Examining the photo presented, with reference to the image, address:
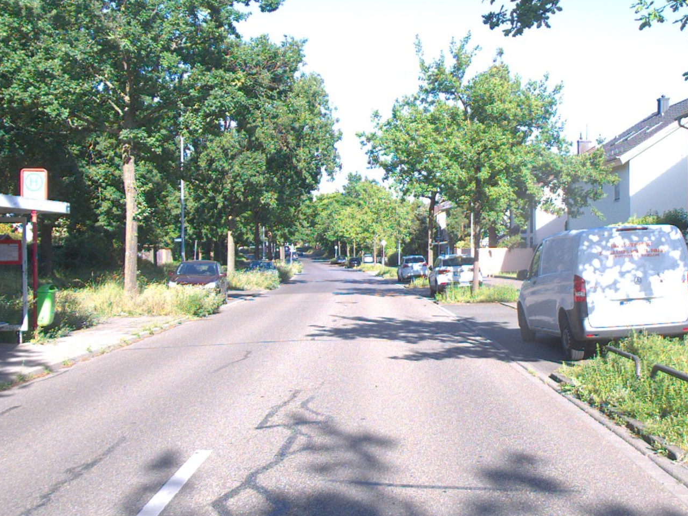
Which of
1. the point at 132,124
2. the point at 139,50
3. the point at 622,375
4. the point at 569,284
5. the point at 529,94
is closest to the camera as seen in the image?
the point at 622,375

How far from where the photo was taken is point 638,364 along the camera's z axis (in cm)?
974

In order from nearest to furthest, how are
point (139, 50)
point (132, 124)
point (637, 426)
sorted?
1. point (637, 426)
2. point (139, 50)
3. point (132, 124)

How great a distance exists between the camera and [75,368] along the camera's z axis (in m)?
13.9

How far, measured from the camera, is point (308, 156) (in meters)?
42.8

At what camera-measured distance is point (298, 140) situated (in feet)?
144

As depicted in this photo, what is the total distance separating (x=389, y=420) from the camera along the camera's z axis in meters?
8.28

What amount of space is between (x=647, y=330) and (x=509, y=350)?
3.08 meters

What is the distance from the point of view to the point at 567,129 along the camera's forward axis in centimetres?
2898

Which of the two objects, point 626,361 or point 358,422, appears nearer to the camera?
point 358,422

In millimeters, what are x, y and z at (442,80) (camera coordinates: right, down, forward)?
(3385, -5825, 29887)

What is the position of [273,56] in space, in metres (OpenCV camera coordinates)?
(-1.96, -5.35, 24.49)

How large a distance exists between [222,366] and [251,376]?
1492 mm

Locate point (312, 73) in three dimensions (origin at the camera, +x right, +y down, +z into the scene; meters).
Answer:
(-1.77, -9.92, 49.36)

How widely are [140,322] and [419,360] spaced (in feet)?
35.0

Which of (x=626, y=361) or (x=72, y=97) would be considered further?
(x=72, y=97)

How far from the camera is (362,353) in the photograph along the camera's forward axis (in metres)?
13.9

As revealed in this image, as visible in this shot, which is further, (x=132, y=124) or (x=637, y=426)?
(x=132, y=124)

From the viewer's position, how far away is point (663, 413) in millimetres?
7772

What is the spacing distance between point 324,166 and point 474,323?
27.6 metres

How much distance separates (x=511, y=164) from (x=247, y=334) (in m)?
12.5

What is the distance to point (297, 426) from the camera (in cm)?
809

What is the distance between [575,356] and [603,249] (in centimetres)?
161
